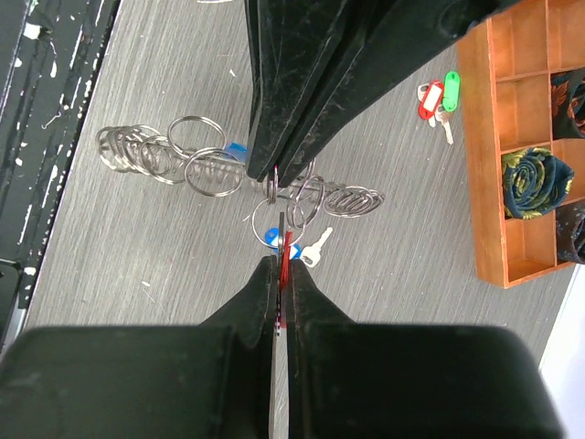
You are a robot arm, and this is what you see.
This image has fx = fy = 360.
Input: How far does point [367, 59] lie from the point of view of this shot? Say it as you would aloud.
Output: seventy-one millimetres
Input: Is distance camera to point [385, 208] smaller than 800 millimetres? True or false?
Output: true
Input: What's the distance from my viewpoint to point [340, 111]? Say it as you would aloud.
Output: eighty-six millimetres
